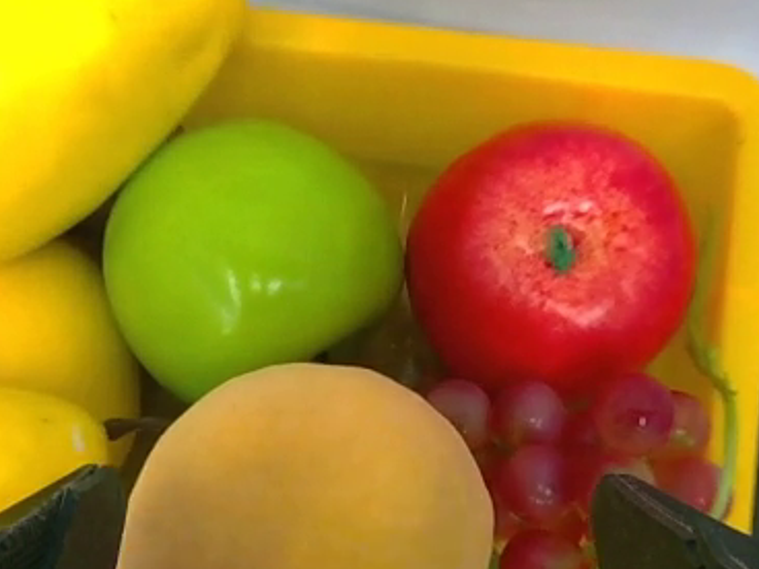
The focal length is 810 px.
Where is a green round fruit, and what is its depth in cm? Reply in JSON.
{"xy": [252, 250], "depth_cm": 19.6}
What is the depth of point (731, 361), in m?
0.194
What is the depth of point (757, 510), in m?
0.249
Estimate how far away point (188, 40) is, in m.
0.186
